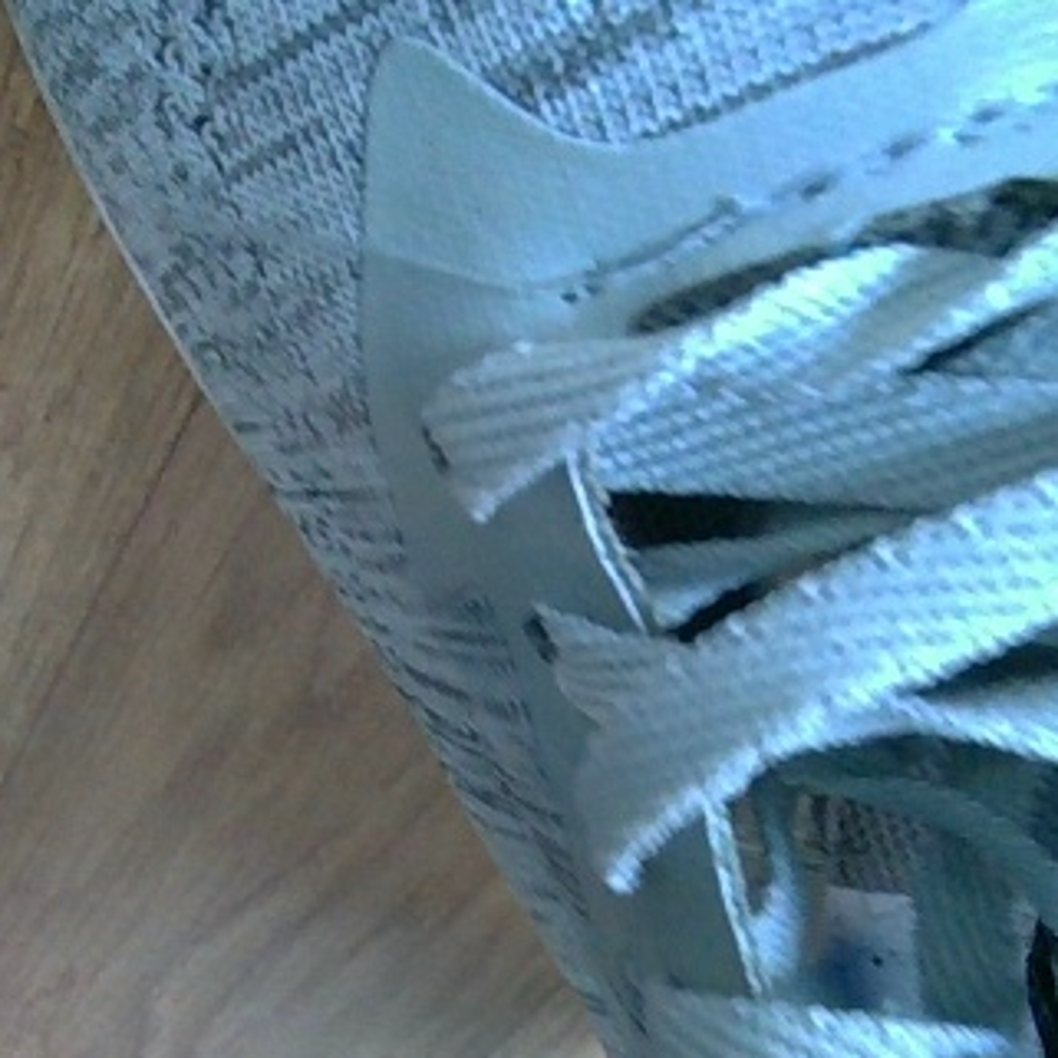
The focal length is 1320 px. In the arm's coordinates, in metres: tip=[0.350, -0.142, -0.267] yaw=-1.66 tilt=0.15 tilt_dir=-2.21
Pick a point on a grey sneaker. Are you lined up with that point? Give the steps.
Grey sneaker: pixel (730, 268)
Going straight down, the gripper lands at: (454, 796)
Error right in the image ~ 0.009 m
Error up in the image ~ 0.052 m
Image right, in the arm's axes = (cos(yaw), sin(yaw)) = (cos(-1.66), sin(-1.66)) = (-0.089, -0.996)
Image up, in the arm's axes = (-sin(yaw), cos(yaw)) = (0.996, -0.089)
Move = error right * image right + error up * image up = 0.009 * (-0.089, -0.996) + 0.052 * (0.996, -0.089) = (0.051, -0.014) m
Goal = tip + move = (0.350, -0.142) + (0.051, -0.014) = (0.401, -0.156) m
Length of the move = sqrt(0.051**2 + (-0.014)**2) = 0.053 m
Lined up (within 0.02 m)? 0.053 >= 0.02, so no
